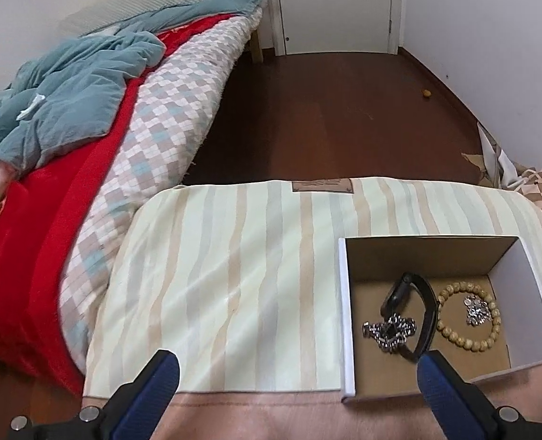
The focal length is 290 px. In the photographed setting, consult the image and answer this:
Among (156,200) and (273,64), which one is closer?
(156,200)

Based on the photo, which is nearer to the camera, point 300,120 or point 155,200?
point 155,200

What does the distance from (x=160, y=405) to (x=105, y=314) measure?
25.2 cm

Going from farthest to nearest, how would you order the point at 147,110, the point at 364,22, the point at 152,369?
1. the point at 364,22
2. the point at 147,110
3. the point at 152,369

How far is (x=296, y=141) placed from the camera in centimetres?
119.7

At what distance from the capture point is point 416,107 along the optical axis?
1.313 meters

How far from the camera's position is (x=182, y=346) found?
0.245 m

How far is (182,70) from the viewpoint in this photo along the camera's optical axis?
67.6 centimetres

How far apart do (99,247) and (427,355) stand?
1.196 feet

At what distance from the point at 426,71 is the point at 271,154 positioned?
1.263 metres

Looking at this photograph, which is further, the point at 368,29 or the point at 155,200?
the point at 368,29

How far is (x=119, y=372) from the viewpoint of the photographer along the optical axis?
23.4 cm

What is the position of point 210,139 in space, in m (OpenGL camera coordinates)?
(-0.277, 0.375, -1.290)

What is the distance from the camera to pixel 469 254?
22.2 centimetres

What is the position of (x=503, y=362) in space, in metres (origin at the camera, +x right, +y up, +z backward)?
(0.221, -0.126, -0.185)

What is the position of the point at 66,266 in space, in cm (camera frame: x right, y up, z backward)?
(-25.2, -4.5, -28.9)

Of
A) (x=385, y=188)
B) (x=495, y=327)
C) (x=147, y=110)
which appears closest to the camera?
(x=495, y=327)

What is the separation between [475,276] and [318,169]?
2.804 feet

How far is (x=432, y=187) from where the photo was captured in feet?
1.094

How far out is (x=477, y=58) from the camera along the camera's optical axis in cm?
94.9

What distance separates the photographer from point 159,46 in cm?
70.5

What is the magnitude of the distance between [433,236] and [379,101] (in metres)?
1.390

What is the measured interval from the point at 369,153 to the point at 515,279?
37.97 inches
